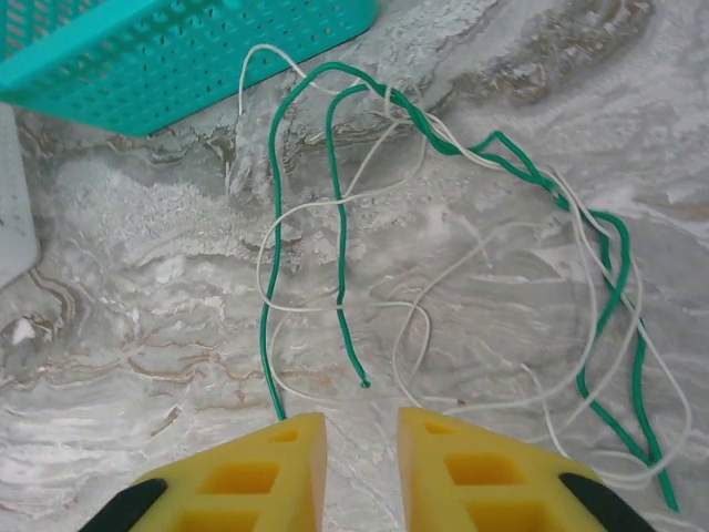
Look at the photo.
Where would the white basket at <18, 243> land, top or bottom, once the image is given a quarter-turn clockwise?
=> Top
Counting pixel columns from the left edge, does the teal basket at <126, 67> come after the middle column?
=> No
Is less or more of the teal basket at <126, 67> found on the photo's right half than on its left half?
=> Less
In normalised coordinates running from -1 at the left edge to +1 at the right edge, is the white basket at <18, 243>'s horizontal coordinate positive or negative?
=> Negative
